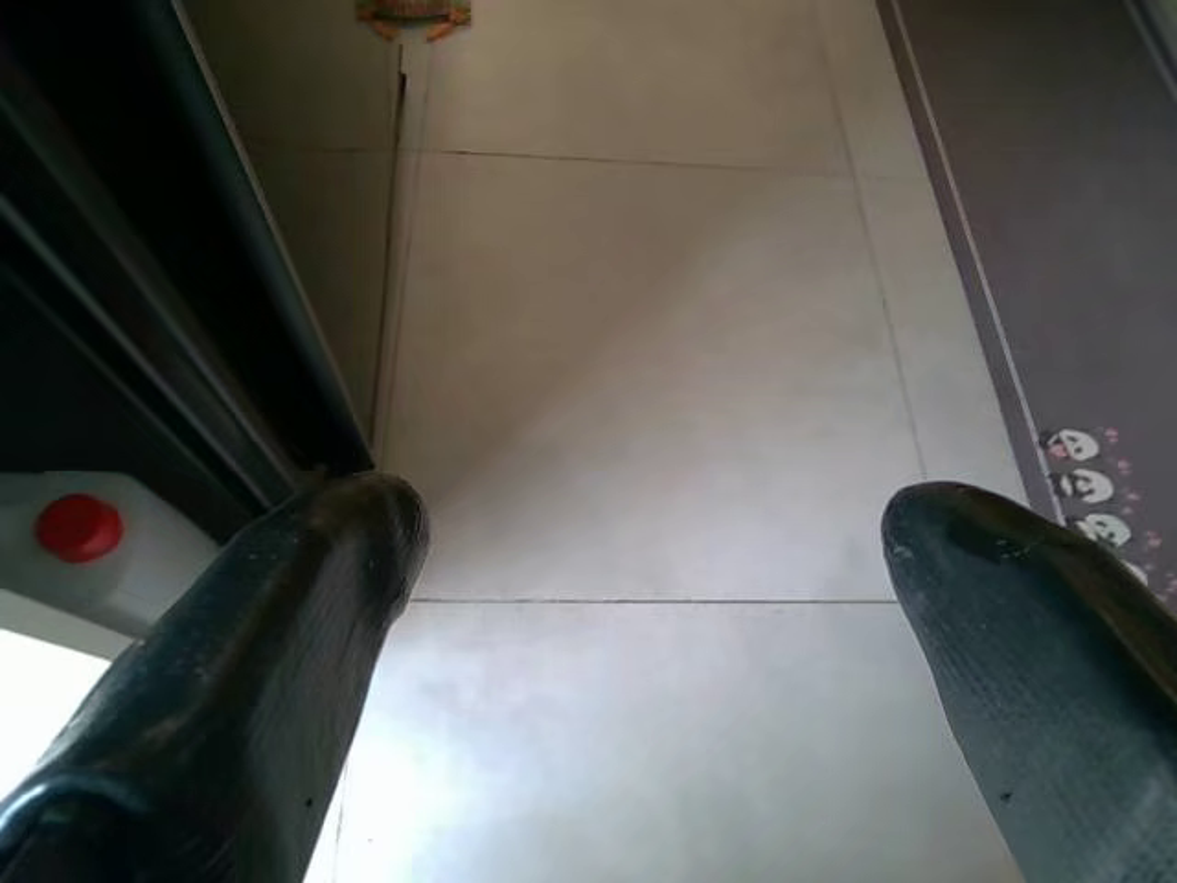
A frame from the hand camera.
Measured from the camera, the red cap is 17 in away.
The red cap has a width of 2 in.
